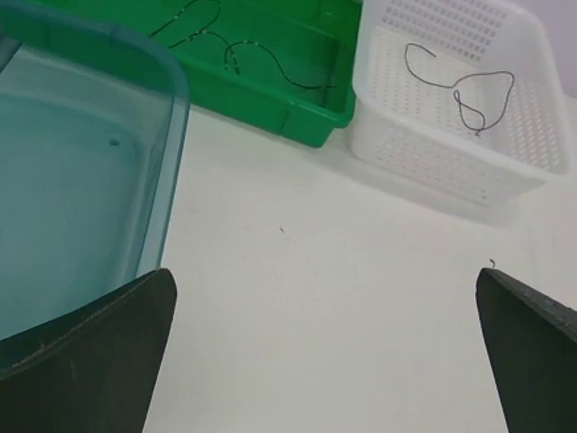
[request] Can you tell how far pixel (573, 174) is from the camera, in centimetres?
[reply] 53.0 cm
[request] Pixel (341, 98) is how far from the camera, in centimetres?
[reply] 60.1 cm
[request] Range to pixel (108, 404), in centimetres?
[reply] 10.8 cm
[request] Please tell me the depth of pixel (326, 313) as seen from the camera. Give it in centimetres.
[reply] 46.9 cm
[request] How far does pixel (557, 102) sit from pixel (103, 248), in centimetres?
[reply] 53.5 cm
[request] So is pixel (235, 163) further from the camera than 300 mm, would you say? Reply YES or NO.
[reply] YES
